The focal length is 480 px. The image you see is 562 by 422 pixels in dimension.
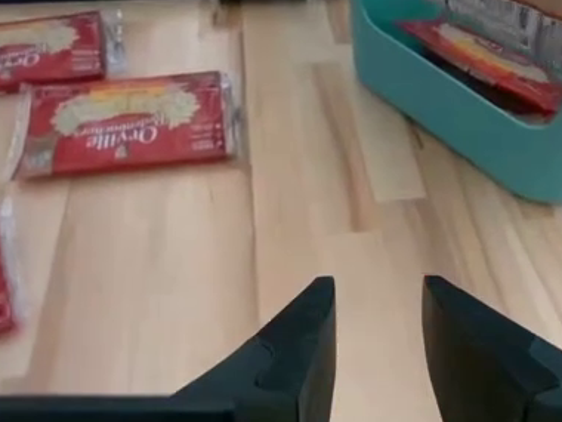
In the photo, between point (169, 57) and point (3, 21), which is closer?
point (169, 57)

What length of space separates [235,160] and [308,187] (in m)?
0.065

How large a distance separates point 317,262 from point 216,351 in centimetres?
8.9

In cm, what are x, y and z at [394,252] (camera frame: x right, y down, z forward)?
(8.2, 3.0, 33.7)

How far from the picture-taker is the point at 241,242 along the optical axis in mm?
348

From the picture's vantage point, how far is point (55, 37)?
478 mm

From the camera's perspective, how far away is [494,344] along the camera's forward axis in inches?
2.70

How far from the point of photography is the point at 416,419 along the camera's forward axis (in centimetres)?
26.9

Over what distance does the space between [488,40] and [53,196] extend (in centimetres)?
34.5

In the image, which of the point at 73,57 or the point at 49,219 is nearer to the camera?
the point at 49,219

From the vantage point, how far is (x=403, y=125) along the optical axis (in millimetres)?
414

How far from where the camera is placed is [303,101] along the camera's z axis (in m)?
0.437

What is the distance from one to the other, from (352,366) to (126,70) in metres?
0.346

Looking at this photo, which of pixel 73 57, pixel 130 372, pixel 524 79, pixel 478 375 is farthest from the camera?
pixel 73 57

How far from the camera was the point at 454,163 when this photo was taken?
0.384 metres

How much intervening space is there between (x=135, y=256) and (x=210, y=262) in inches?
2.07

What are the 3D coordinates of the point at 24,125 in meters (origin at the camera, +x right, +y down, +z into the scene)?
(-0.207, -0.070, 0.416)

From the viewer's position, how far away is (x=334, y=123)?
417 millimetres

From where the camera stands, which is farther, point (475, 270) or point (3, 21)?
point (3, 21)

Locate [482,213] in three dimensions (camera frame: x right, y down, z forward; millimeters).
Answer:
(156, 2, 353)

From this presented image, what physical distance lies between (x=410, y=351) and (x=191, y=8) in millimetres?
430

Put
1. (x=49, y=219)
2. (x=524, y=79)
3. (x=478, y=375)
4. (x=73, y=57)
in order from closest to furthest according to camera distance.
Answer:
(x=478, y=375) < (x=524, y=79) < (x=49, y=219) < (x=73, y=57)

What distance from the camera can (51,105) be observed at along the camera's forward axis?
1.385 feet
